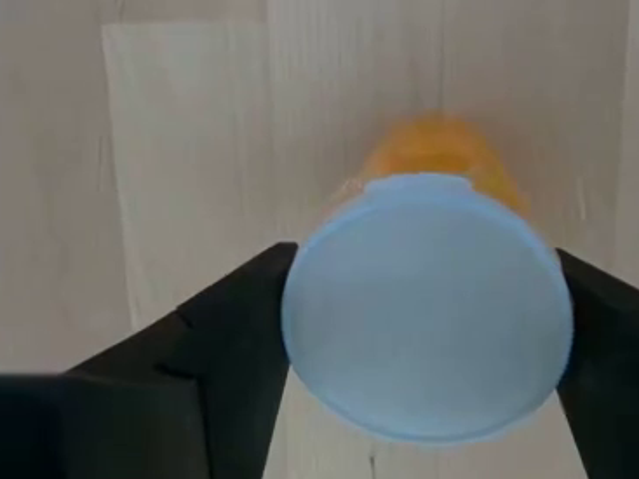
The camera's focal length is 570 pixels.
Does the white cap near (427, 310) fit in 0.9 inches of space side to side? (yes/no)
no
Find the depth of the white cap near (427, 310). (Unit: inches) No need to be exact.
3
